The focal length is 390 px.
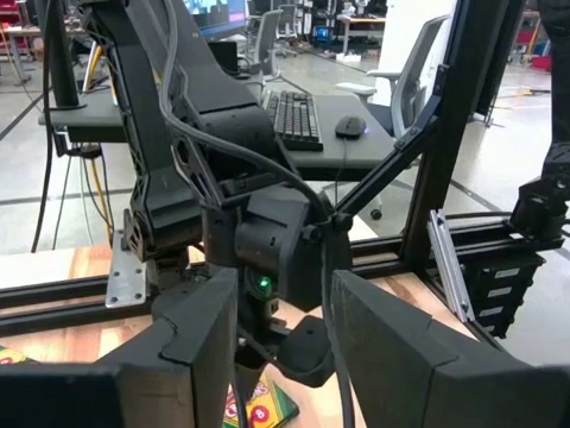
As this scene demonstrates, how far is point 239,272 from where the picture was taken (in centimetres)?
30.4

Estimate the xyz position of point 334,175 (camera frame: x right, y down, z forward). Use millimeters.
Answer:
(102, -81, 825)

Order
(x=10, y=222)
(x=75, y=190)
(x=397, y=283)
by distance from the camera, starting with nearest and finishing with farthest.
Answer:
(x=397, y=283) < (x=10, y=222) < (x=75, y=190)

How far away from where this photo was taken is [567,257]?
7.088 ft

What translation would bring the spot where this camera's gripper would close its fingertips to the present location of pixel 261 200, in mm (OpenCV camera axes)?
(-17, -30, 159)

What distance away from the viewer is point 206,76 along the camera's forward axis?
0.303 m

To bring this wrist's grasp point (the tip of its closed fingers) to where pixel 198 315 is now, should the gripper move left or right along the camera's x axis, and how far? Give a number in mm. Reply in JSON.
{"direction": "left", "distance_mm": 17}

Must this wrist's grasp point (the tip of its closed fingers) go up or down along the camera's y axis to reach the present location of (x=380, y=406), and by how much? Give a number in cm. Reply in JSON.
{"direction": "down", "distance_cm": 1.8}

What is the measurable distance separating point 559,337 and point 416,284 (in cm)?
149.2

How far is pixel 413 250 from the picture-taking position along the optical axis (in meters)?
0.578

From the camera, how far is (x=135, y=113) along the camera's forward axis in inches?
16.08

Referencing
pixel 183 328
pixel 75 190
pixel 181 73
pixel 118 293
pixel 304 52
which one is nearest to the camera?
pixel 183 328

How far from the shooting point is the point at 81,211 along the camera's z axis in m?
2.268

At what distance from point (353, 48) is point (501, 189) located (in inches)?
137.26

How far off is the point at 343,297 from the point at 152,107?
0.390 meters

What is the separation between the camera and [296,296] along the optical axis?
0.812ft

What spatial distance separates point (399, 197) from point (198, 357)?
2592 mm

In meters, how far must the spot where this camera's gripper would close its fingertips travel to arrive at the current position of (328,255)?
0.150

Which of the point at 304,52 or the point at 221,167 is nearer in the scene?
the point at 221,167

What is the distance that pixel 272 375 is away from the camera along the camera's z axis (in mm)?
421

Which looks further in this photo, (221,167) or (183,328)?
(221,167)

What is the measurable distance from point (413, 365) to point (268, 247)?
0.623 feet

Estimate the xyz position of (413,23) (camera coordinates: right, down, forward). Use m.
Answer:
(1.104, -1.646, 3.422)

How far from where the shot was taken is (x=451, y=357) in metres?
0.062

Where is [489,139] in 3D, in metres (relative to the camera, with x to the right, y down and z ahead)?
(1.858, -0.677, 3.671)

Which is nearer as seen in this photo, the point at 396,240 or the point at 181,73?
the point at 181,73

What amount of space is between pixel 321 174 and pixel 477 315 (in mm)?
386
